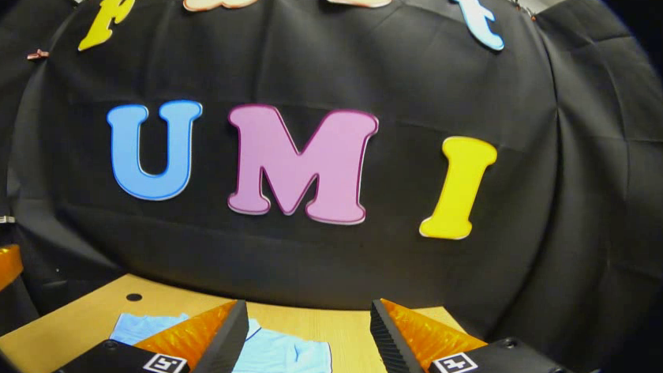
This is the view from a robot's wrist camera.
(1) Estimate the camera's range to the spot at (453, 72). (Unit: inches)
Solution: I'd estimate 16.7 in.
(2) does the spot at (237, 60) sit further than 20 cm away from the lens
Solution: yes
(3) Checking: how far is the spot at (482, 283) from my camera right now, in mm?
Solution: 590 mm from the camera.
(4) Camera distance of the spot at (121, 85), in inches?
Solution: It's roughly 13.9 in from the lens.
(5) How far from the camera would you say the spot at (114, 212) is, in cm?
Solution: 46.3 cm, roughly.
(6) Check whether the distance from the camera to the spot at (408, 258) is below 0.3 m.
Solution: no
